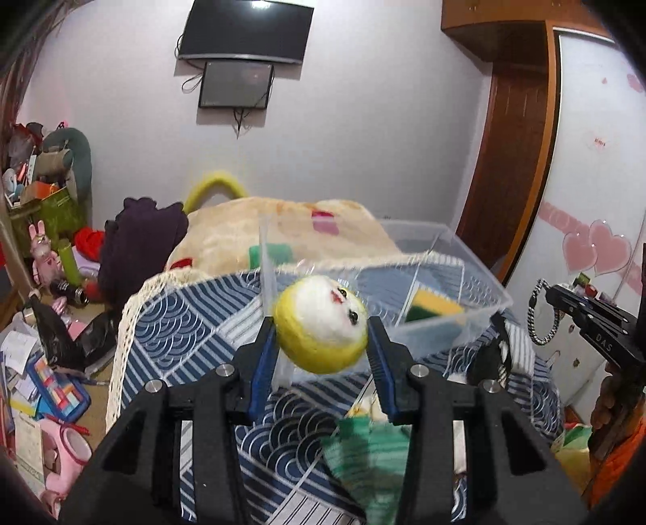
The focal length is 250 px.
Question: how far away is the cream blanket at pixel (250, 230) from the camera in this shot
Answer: 65.8 centimeters.

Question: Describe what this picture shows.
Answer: A black gripper holds a small yellow and white plush toy over a clear bin on a bed with a blue patterned cover, in a cluttered bedroom with screens on the wall.

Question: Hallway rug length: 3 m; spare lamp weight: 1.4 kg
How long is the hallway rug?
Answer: The hallway rug is 3 m long.

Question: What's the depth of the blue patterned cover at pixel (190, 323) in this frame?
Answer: 22.2 centimeters.

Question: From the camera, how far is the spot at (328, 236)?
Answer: 29.4 centimeters.

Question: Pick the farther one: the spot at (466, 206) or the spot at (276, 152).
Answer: The spot at (466, 206).

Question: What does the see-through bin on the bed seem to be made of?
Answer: Clear plastic

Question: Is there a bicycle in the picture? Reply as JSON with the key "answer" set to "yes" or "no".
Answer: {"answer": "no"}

